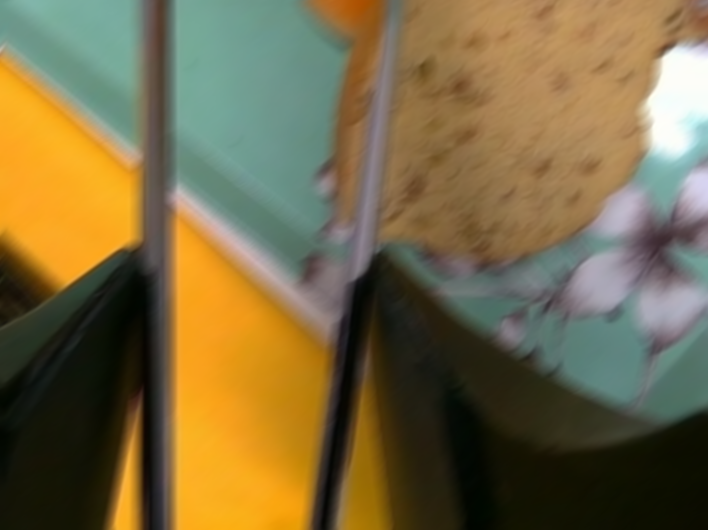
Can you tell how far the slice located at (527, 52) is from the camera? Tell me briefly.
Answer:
I'd say 0.196 meters.
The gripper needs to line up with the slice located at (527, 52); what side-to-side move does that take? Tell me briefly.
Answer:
It's 0.066 meters to the right.
